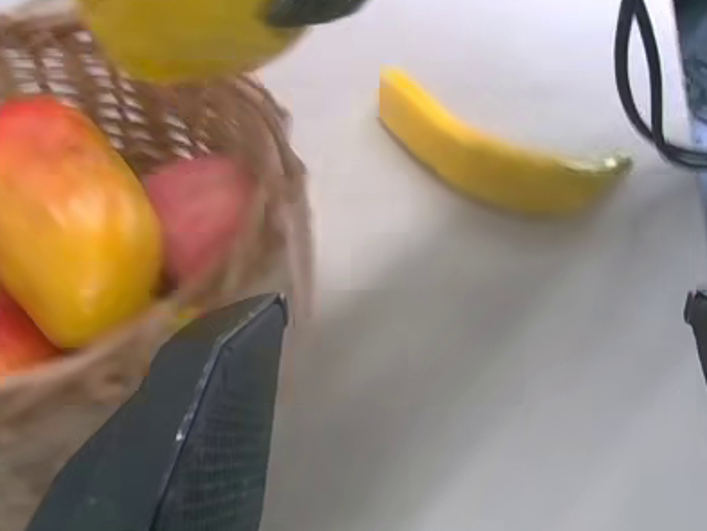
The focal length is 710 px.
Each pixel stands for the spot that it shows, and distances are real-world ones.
Pixel (411, 247) and pixel (49, 314) are 0.162 m apart.
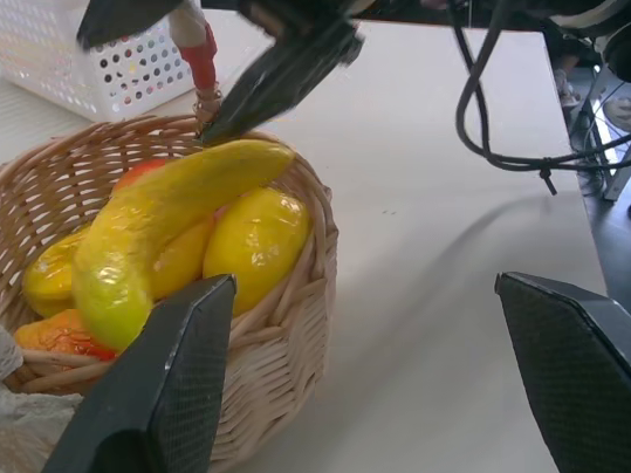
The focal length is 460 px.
Pixel (285, 196) and pixel (157, 344) are 0.176 m apart.
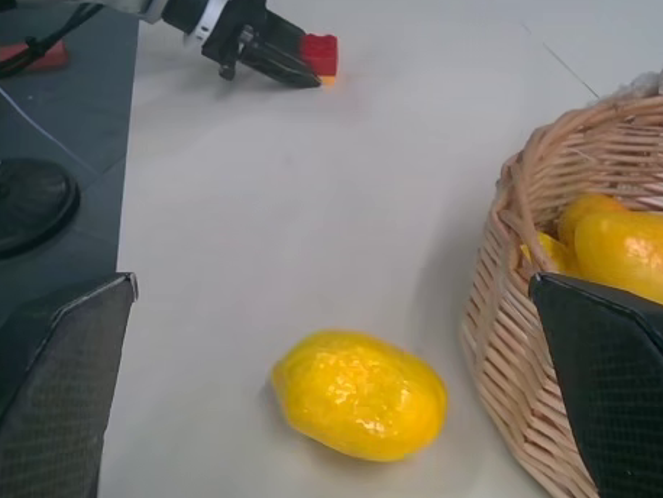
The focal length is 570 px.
Pixel (238, 239) and pixel (524, 452) are 0.205 m apart.
